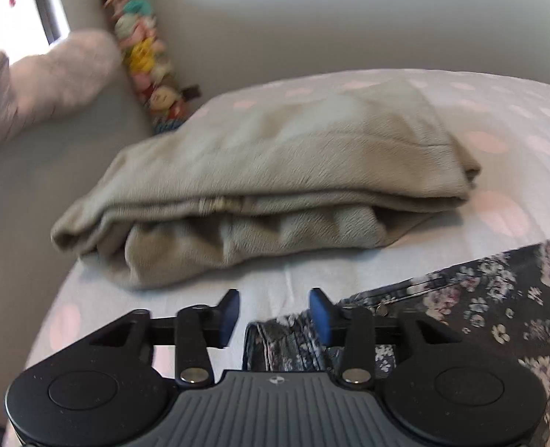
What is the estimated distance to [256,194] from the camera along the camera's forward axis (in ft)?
0.78

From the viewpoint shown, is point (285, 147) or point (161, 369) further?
point (285, 147)

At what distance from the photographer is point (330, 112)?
278 millimetres

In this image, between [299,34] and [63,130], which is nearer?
[63,130]

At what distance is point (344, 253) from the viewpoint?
25.1cm

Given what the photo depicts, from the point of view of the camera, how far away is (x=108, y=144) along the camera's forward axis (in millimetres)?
1304

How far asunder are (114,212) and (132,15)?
5.180 ft

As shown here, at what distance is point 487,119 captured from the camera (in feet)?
1.27

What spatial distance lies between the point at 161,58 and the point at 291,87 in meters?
1.17

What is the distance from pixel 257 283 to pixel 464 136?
0.40 m

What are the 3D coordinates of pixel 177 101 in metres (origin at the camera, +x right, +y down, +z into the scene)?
(-0.612, -0.768, 1.533)

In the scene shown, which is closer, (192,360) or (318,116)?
(192,360)

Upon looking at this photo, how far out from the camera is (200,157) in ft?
0.85

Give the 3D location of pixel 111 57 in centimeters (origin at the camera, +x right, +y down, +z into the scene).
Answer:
(-84.8, -86.8, 104.9)

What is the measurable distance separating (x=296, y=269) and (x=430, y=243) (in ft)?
0.44

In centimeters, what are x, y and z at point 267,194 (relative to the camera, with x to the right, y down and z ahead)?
(-0.7, -2.5, 23.5)

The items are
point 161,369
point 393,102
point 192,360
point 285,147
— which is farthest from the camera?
point 393,102

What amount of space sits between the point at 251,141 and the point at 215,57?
59.55 inches

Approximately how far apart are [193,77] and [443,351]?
1828 millimetres

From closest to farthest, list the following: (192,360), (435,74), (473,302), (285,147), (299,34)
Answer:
(192,360) → (473,302) → (285,147) → (435,74) → (299,34)

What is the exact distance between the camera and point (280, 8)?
1176 millimetres

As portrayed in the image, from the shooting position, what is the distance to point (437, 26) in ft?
3.50

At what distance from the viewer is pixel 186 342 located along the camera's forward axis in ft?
0.24
